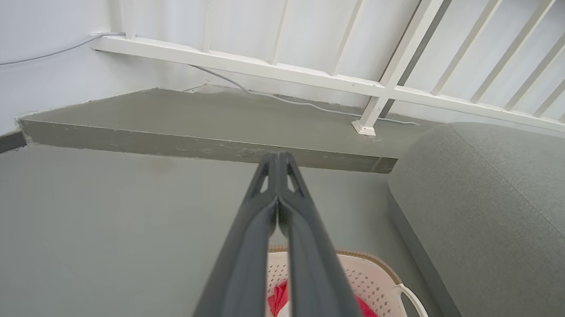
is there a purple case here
no
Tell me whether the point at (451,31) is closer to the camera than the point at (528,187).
no
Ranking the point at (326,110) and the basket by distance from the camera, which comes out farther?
point at (326,110)
